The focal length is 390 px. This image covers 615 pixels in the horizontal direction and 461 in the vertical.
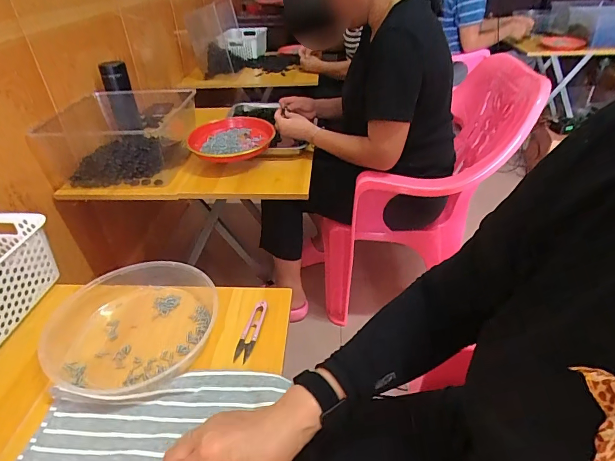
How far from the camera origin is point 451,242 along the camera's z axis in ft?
3.742

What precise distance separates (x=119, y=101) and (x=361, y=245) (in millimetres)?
851

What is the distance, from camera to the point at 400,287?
1417 millimetres

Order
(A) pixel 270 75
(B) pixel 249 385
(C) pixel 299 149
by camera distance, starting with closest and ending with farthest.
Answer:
1. (B) pixel 249 385
2. (C) pixel 299 149
3. (A) pixel 270 75

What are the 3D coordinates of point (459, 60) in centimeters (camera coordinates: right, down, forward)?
(78.0, -87.1, 200.6)

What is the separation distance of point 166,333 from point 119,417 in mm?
131

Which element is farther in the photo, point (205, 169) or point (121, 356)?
point (205, 169)

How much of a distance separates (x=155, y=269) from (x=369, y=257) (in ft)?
2.677

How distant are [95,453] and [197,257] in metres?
0.876

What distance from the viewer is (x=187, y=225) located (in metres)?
1.264

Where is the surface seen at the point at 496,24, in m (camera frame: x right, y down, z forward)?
(0.947, -1.034, 1.965)

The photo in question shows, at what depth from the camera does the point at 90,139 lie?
100.8 cm

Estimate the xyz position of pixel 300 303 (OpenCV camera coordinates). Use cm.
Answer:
(-2.1, 22.5, 121.0)

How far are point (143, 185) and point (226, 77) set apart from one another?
3.181ft

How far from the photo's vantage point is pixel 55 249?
988mm

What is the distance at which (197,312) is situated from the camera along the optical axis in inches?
23.19

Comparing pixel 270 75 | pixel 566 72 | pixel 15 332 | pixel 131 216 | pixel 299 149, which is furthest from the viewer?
pixel 566 72

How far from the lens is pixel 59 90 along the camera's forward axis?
1036 mm

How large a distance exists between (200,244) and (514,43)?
1.913 m

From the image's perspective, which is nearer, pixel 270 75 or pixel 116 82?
pixel 116 82

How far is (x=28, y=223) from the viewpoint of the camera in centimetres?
63.3

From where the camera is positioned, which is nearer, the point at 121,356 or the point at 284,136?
the point at 121,356

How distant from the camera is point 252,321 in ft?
1.900
